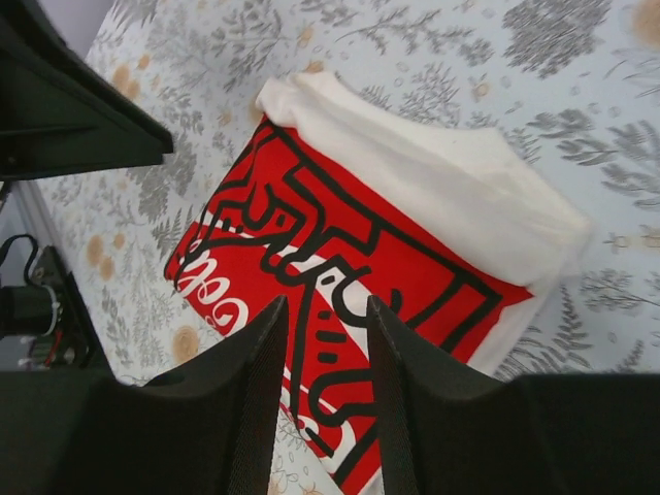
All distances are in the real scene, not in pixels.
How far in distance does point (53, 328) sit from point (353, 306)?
1.514ft

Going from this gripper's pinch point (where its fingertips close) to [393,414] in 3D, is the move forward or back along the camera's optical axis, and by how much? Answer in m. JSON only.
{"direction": "back", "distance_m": 0.069}

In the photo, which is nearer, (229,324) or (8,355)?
(229,324)

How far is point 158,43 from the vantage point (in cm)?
47.8

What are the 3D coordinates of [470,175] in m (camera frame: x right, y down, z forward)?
(0.089, -0.048, 0.257)

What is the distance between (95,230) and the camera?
0.51 meters

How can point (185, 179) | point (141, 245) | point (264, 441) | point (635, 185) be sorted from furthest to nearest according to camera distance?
point (141, 245)
point (185, 179)
point (635, 185)
point (264, 441)

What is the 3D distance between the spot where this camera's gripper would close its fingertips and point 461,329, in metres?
0.10

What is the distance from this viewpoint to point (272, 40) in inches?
14.59

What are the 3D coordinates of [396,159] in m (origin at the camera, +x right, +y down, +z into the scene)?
(0.039, -0.055, 0.241)

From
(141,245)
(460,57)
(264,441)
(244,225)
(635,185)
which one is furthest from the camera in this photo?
(141,245)

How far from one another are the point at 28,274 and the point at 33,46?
50.2 cm

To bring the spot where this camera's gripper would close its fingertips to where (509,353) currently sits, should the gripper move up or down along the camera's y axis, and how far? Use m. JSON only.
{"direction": "down", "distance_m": 0.039}

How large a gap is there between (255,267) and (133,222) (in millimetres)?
252

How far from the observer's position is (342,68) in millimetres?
322

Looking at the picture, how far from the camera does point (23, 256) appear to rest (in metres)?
0.63

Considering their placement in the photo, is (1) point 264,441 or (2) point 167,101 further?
(2) point 167,101

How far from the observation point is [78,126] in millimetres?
209

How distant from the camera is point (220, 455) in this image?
5.9 cm

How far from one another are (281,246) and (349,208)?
0.192 ft

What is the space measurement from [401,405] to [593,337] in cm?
18.8

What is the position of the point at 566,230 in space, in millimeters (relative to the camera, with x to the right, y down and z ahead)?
(131, -12, 223)

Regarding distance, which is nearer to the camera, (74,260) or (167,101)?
(167,101)

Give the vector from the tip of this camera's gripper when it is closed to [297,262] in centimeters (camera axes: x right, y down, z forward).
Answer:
(-2.1, -1.2, 12.4)

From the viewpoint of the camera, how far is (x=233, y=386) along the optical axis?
0.229ft

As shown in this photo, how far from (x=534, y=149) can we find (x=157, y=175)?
14.83 inches

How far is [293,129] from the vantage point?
0.982 feet
